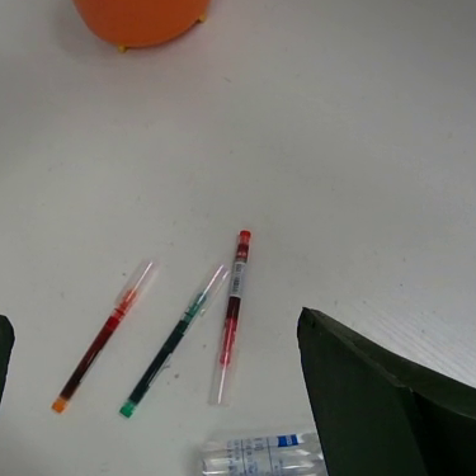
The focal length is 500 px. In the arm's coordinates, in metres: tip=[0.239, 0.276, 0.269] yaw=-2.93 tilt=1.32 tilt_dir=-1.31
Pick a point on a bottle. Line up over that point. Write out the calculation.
Bottle: at (279, 461)
Where the gripper would land: (227, 425)
Gap right in the image ≈ 0.035 m
Gap up in the image ≈ -0.027 m
Image right, in the arm's axes = (cos(yaw), sin(yaw)) = (cos(-2.93), sin(-2.93)) = (-0.978, -0.210)
Image up, in the arm's axes = (-sin(yaw), cos(yaw)) = (0.210, -0.978)
Move = gap right × image right + gap up × image up = 0.035 × (-0.978, -0.210) + (-0.027) × (0.210, -0.978) = (-0.040, 0.019) m
New position = tip + move = (0.239, 0.276) + (-0.040, 0.019) = (0.199, 0.295) m
Distance to move = √((-0.040)² + 0.019²) = 0.044 m
Lined up already (within 0.02 m)? 0.044 ≥ 0.02, so no
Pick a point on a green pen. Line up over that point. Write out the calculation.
Green pen: at (212, 286)
Where the gripper would land: (227, 425)
Gap right in the image ≈ -0.005 m
Gap up in the image ≈ 0.109 m
Image right, in the arm's axes = (cos(yaw), sin(yaw)) = (cos(-2.93), sin(-2.93)) = (-0.978, -0.210)
Image up, in the arm's axes = (-sin(yaw), cos(yaw)) = (0.210, -0.978)
Move = gap right × image right + gap up × image up = -0.005 × (-0.978, -0.210) + 0.109 × (0.210, -0.978) = (0.028, -0.106) m
New position = tip + move = (0.239, 0.276) + (0.028, -0.106) = (0.267, 0.170) m
Distance to move = √(0.028² + (-0.106)²) = 0.110 m
Lined up already (within 0.02 m)? 0.110 ≥ 0.02, so no
